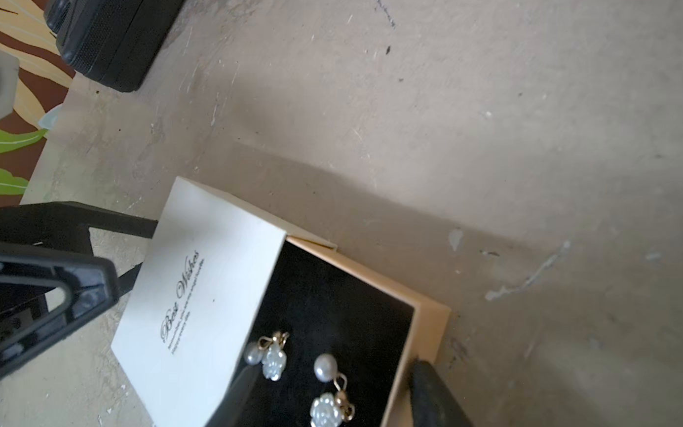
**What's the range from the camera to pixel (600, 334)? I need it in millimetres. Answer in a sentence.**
Pixel (600, 334) sits 98 millimetres from the camera.

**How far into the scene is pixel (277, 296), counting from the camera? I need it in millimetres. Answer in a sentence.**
The depth of pixel (277, 296) is 123 millimetres.

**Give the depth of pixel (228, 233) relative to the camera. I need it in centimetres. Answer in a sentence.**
Seen from the camera, pixel (228, 233) lies at a depth of 14.3 centimetres.

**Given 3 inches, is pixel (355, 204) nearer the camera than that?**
Nope.

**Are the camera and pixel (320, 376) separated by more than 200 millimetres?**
Nope.

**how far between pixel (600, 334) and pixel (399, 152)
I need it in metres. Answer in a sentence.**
A straight line from pixel (600, 334) to pixel (399, 152) would be 0.089 metres long.

